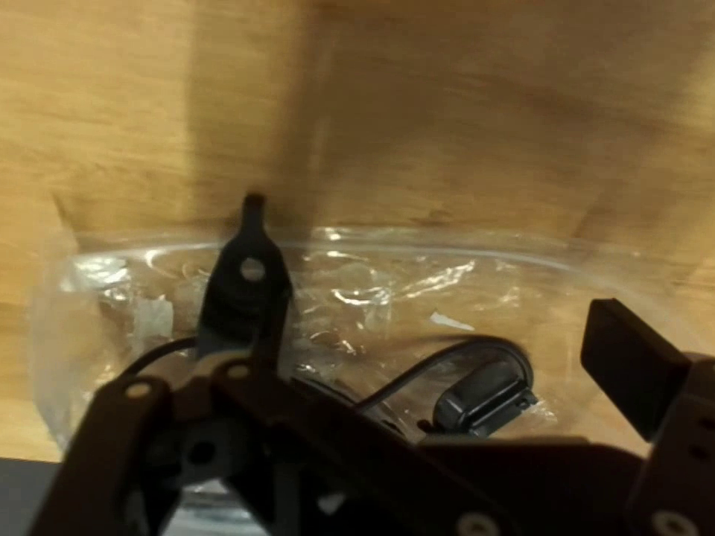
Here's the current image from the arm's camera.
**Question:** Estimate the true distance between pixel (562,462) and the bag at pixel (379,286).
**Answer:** 106 mm.

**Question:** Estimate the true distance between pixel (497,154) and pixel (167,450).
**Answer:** 110 mm.

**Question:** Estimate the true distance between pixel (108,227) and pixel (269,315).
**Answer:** 67 mm.

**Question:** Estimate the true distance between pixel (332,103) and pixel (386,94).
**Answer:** 14 mm.

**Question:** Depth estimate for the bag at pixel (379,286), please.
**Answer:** 191 mm.

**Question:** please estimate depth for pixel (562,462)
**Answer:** 92 mm.

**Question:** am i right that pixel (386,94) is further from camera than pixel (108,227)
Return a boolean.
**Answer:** False

